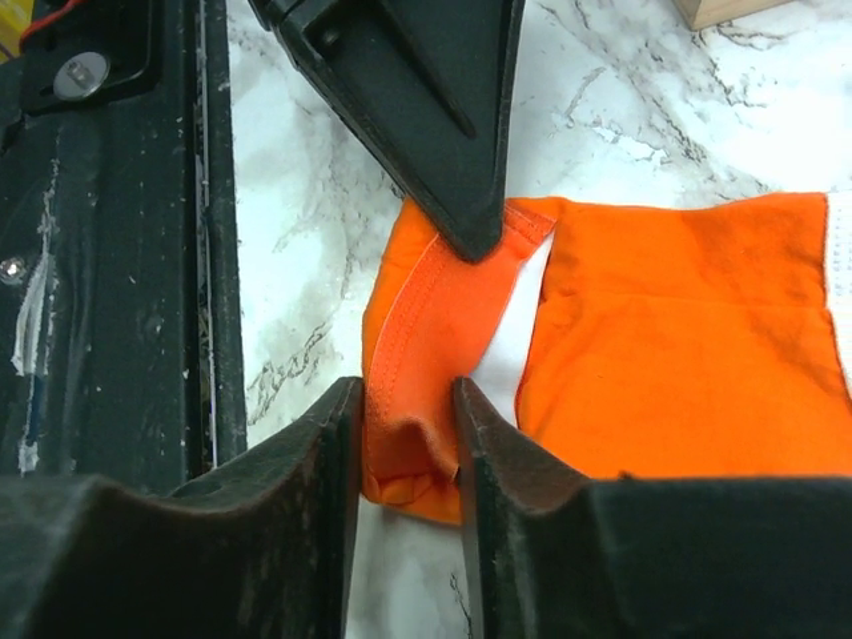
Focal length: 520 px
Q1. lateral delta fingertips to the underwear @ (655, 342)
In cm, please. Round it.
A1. Something like 7 cm to the right.

